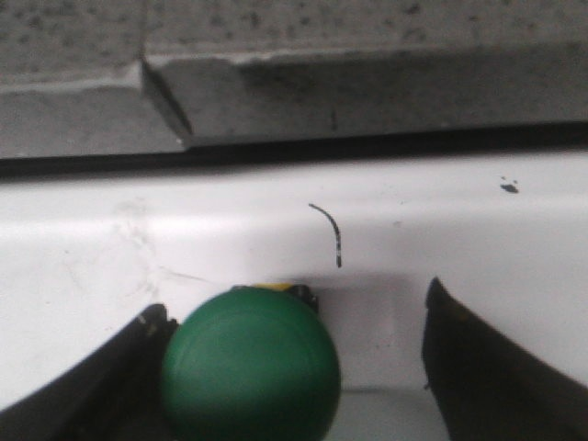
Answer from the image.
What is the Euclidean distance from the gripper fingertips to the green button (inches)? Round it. ~1 inch
